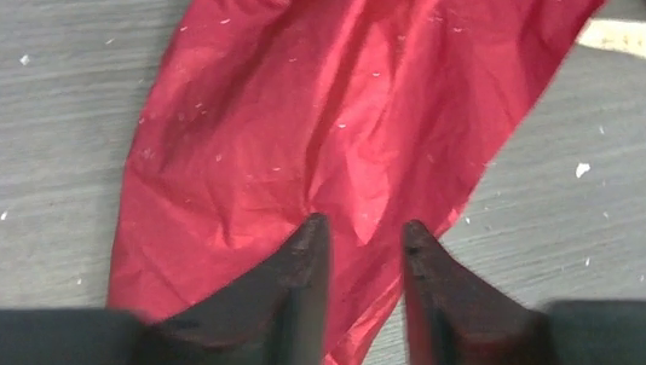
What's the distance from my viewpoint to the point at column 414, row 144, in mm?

About 227 millimetres

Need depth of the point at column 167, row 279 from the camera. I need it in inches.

About 9.6 inches

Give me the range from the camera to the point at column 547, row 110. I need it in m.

About 0.300 metres

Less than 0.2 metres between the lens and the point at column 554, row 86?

No

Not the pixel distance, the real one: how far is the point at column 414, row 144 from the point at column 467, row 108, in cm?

About 2.8 centimetres

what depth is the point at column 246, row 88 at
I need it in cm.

About 22.1 centimetres

